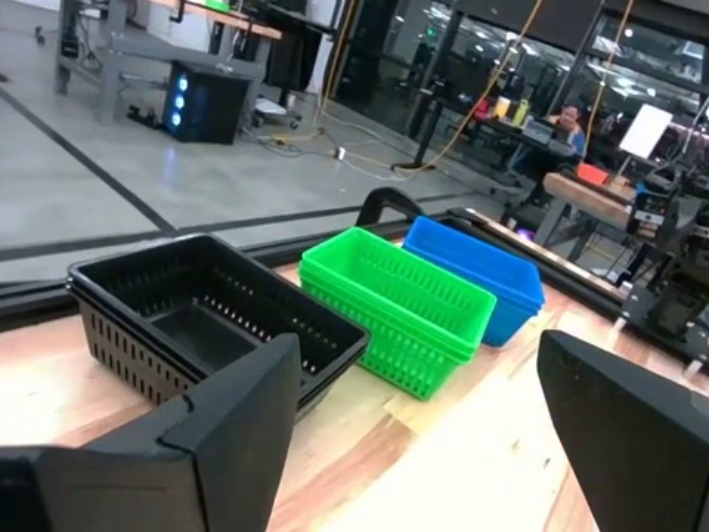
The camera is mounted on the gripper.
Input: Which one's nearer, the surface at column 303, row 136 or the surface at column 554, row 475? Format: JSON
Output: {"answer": "surface at column 554, row 475"}
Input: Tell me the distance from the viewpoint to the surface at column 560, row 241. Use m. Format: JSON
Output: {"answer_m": 2.59}
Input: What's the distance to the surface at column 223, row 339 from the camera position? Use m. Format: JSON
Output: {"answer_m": 0.35}
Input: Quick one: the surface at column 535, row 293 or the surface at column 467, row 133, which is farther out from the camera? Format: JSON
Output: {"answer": "surface at column 467, row 133"}
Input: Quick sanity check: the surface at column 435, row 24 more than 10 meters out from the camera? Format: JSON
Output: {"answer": false}
